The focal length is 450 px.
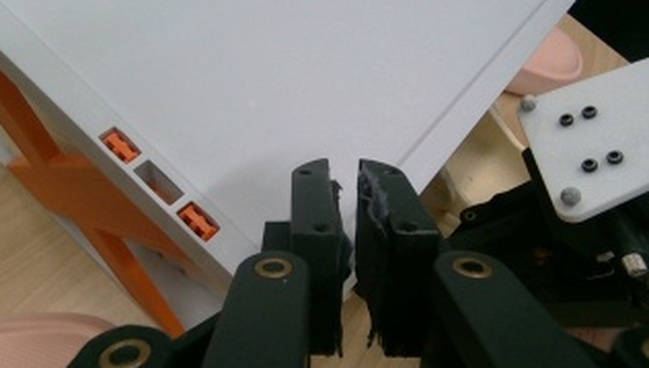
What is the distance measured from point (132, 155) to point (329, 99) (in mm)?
58

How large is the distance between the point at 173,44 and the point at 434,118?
0.081 m

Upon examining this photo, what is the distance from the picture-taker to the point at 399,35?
15.4 centimetres

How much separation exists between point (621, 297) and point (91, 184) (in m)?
0.194

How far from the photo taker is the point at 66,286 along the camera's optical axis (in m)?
0.239

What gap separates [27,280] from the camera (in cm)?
23.4

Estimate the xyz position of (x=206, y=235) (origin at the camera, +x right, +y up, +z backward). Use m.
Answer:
(-0.027, -0.012, -0.101)

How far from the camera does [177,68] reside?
12.2cm

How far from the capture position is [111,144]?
0.340ft

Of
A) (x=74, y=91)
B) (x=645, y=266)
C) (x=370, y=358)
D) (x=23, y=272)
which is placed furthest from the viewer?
(x=370, y=358)

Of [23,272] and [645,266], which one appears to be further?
[23,272]

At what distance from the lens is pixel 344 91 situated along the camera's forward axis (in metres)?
0.136

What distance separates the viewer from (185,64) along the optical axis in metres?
0.123

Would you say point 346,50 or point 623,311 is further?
point 623,311

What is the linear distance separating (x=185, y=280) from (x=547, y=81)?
0.355m

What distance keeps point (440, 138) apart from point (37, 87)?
110mm

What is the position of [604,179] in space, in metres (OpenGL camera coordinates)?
(0.091, 0.001, -0.149)

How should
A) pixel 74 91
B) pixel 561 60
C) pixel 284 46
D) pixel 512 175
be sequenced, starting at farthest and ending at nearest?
pixel 561 60
pixel 512 175
pixel 284 46
pixel 74 91

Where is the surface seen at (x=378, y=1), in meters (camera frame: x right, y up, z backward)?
(0.019, 0.064, -0.158)

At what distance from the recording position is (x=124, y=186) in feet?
0.350

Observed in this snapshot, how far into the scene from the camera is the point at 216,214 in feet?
0.339

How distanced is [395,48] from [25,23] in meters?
0.109

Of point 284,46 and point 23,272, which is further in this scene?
point 23,272
